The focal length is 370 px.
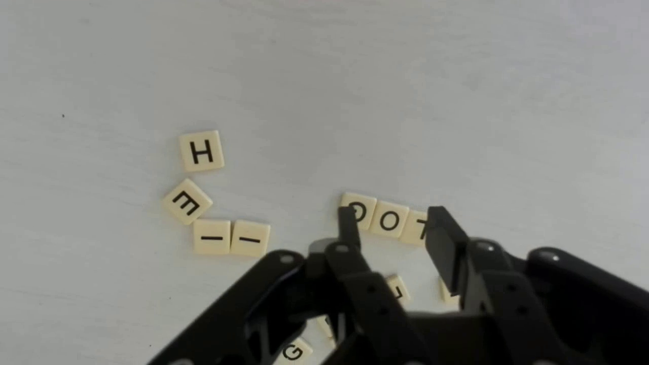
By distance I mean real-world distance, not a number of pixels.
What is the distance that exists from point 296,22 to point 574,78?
0.147 m

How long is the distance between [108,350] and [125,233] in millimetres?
75

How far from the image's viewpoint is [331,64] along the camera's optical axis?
0.591 feet

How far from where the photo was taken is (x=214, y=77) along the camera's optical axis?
6.93 inches

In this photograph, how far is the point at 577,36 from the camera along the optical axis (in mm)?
190

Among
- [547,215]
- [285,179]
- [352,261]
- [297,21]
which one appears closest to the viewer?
[352,261]

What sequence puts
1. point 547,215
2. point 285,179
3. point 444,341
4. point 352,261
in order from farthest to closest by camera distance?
point 547,215, point 285,179, point 352,261, point 444,341

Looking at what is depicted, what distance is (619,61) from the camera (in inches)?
7.73

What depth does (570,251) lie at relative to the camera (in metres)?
0.228

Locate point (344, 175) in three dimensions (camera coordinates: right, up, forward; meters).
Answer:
(0.010, 0.005, 0.198)

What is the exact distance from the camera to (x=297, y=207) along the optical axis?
0.655 ft

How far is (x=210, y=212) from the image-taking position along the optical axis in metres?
0.195

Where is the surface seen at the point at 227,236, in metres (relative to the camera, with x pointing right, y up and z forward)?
(-0.052, -0.027, 0.196)

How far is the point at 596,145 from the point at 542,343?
0.180 m

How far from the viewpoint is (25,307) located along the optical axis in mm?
200

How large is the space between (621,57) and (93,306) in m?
0.313

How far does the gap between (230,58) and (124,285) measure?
0.439ft

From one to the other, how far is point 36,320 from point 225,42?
18.2 centimetres

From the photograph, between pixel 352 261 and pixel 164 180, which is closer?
pixel 352 261

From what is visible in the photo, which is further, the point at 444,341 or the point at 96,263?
the point at 96,263

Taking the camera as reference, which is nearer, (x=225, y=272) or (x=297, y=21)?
(x=297, y=21)

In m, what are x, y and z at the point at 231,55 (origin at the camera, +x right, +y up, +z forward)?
(-0.044, 0.061, 0.174)

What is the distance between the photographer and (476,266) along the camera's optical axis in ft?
0.382
